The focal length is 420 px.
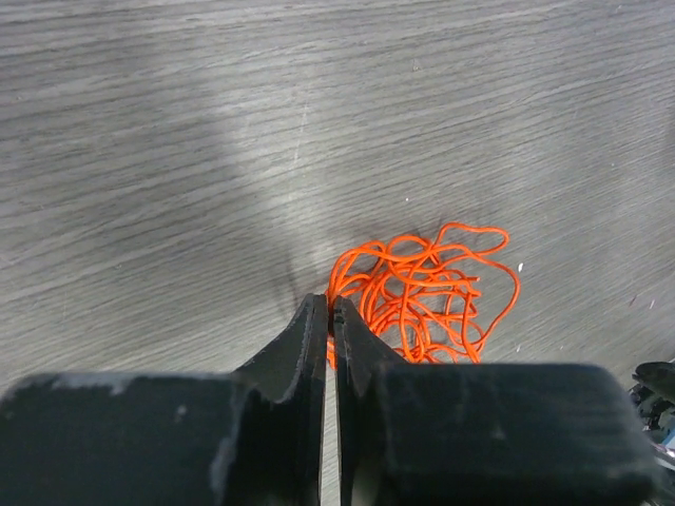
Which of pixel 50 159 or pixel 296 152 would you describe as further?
pixel 296 152

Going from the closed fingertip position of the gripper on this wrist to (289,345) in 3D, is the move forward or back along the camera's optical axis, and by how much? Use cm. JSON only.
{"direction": "back", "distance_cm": 5.3}

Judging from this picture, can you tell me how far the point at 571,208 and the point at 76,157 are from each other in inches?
9.25

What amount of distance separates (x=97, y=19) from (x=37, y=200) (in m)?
0.051

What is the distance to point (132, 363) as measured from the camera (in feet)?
0.472

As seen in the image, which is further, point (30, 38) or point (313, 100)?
point (313, 100)

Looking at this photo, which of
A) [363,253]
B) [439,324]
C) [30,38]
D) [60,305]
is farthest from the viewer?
[439,324]

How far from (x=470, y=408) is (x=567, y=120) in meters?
0.215

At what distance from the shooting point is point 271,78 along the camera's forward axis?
131mm

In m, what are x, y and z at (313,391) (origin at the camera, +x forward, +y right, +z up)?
(0.076, -0.005, -0.025)

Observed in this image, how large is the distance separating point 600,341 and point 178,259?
31.0 cm

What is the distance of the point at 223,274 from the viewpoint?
14.8 cm

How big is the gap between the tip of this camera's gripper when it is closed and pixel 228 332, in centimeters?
4.1

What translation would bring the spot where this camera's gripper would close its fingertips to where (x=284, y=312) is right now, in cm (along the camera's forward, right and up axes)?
(1.7, -1.8, -0.5)

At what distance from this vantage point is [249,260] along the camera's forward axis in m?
0.151

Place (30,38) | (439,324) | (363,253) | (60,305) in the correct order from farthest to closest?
(439,324)
(363,253)
(60,305)
(30,38)

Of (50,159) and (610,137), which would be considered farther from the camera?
(610,137)

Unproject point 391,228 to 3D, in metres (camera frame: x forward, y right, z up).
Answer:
(0.176, 0.023, 0.011)

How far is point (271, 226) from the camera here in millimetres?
150

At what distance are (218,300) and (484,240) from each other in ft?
0.431

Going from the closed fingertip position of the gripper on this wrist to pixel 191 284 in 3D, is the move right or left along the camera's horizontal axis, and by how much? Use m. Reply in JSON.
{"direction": "left", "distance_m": 0.048}

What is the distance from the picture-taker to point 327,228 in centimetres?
16.1

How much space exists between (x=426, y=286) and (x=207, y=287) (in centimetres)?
9.1

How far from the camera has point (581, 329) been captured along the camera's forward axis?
28.9cm

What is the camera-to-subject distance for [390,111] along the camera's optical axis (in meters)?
0.155

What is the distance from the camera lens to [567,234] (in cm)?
23.9

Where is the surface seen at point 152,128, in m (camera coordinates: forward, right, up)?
(0.121, -0.055, 0.037)
